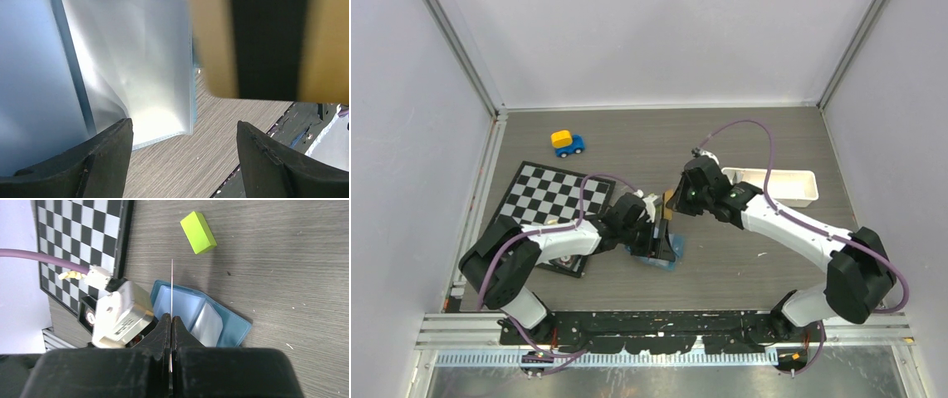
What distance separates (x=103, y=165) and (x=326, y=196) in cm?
7.6

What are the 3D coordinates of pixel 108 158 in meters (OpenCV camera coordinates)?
(-0.026, 0.024, 0.105)

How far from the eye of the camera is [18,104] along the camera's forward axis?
11.8 centimetres

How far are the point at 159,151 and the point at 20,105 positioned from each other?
10.0 centimetres

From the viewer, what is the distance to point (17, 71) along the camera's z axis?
11.3cm

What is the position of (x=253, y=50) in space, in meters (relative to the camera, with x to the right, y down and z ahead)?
(0.014, -0.008, 0.043)

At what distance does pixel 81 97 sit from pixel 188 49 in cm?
6.9

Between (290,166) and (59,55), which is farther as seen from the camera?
(59,55)

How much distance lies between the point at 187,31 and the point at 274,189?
0.103 metres

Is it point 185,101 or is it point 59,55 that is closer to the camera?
point 59,55

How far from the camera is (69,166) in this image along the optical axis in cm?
8.1

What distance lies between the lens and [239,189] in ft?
0.935

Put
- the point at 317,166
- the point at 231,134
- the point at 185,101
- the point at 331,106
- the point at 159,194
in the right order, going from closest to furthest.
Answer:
the point at 317,166 < the point at 185,101 < the point at 159,194 < the point at 231,134 < the point at 331,106

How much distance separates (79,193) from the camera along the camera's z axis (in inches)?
3.07

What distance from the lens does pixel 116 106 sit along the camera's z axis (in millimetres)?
149

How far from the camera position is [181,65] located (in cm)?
16.2

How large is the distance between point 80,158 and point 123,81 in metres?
0.063

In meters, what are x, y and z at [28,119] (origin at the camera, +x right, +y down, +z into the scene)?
(-0.068, 0.009, 0.122)

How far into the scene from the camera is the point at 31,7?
0.107 metres

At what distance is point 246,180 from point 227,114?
0.109 meters

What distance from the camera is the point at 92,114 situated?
0.142 meters

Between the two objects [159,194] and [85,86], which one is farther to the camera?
[159,194]

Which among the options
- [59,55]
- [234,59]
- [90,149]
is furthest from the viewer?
[59,55]
